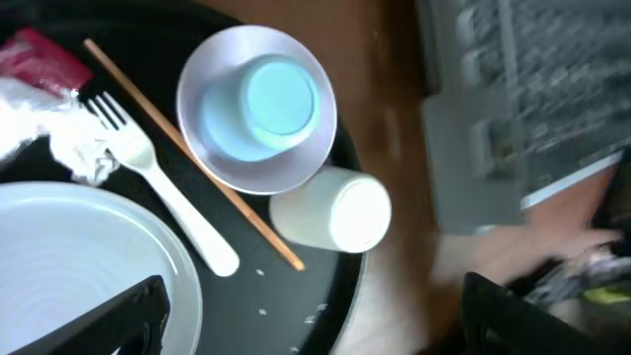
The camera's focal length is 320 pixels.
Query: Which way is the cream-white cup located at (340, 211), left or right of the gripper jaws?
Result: Right
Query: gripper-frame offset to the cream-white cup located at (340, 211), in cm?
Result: Right by 1.7 centimetres, down by 4.7 centimetres, forward by 11.9 centimetres
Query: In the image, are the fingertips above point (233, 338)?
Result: Yep
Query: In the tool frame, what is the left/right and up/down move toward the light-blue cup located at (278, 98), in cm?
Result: Left by 2.2 centimetres, up by 3.1 centimetres
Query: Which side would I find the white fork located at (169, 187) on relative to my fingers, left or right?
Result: Left
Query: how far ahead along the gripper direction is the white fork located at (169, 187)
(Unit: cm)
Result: About 14.0 centimetres
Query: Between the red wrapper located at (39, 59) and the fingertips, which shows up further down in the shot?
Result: The fingertips
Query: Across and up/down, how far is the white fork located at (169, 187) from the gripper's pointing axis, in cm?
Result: Left by 11.0 centimetres, down by 3.9 centimetres
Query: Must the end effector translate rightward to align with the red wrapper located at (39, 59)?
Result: Nope
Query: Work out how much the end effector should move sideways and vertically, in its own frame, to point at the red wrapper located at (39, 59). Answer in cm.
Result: Left by 17.0 centimetres, up by 5.2 centimetres
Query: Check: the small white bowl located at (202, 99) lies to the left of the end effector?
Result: Yep
